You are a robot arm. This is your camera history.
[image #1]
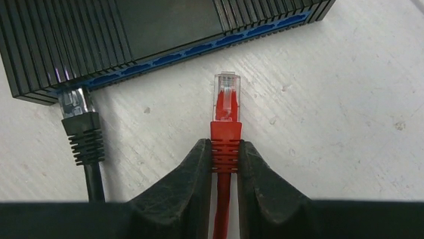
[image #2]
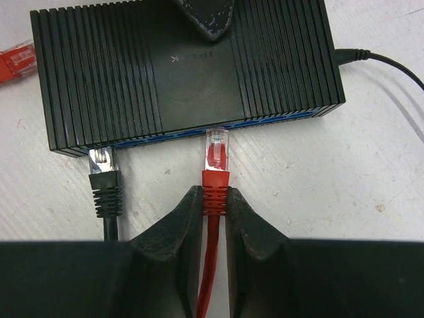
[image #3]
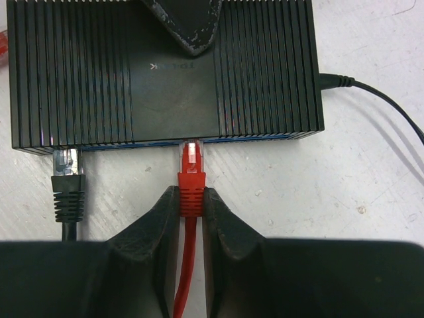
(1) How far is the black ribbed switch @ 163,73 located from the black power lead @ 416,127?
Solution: 6.0 inches
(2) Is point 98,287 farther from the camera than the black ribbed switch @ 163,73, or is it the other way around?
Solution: The black ribbed switch @ 163,73
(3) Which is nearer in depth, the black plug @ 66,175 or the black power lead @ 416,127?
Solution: The black plug
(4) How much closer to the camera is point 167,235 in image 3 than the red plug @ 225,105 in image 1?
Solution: 2.2 inches
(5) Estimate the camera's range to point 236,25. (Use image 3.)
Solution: 5.3 inches
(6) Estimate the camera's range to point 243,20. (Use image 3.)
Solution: 5.3 inches
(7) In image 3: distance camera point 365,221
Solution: 6.6 inches
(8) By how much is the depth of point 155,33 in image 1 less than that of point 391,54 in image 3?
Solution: 1.7 inches
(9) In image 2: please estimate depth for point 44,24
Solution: 5.1 inches
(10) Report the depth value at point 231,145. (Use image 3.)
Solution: 6.2 inches
